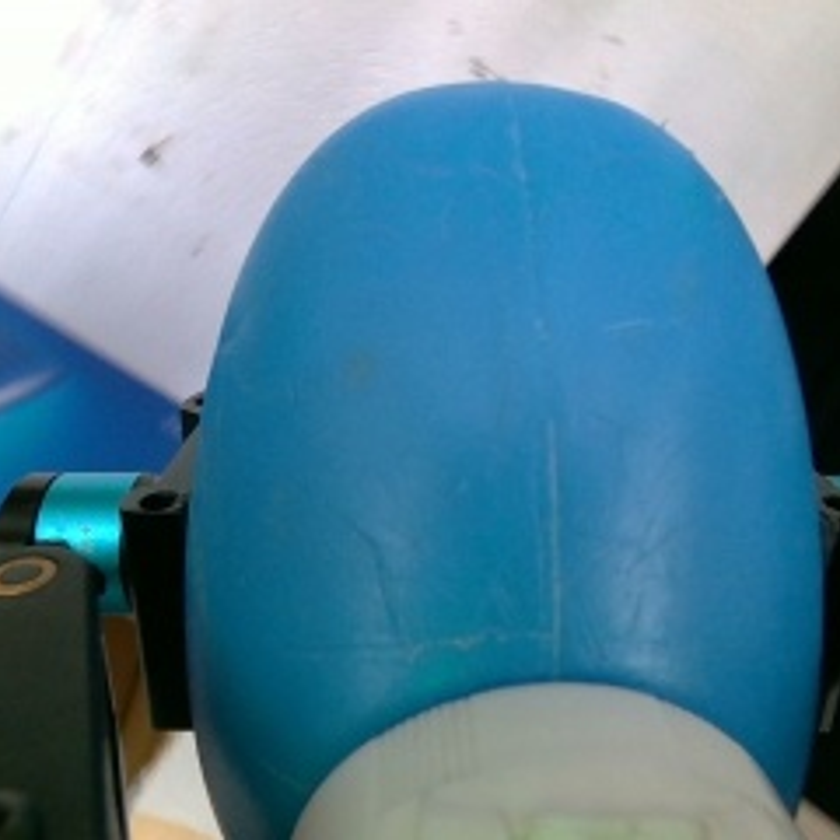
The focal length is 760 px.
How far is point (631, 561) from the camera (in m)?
0.063
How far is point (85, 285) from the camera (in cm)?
33.5
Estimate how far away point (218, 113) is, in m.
0.320
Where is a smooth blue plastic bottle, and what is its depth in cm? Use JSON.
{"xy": [505, 498], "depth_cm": 6.4}
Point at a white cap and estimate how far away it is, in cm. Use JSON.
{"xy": [551, 761], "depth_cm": 5.2}
